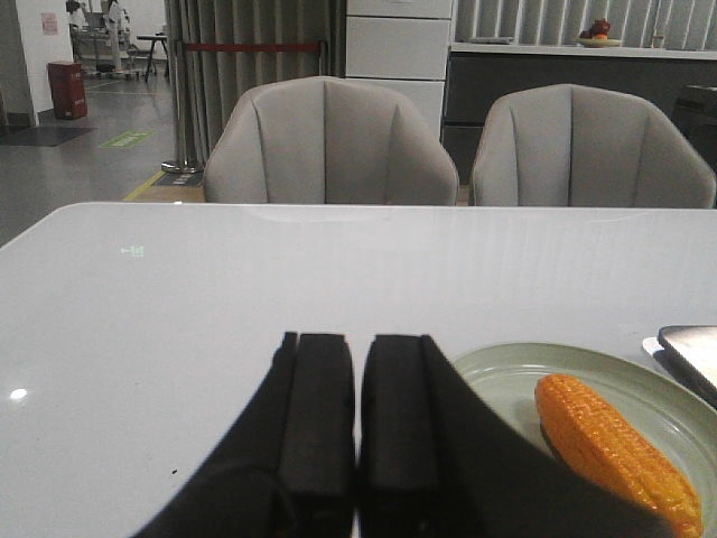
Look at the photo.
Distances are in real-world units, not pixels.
distance from pixel 372,295 to pixel 666,508?
34.8cm
How far away from the viewer does pixel 410,154 sit?
108.7cm
How far away from the viewer does pixel 372,295 sit?
58.8cm
What's the depth of pixel 666,508 in this frame?
27.9cm
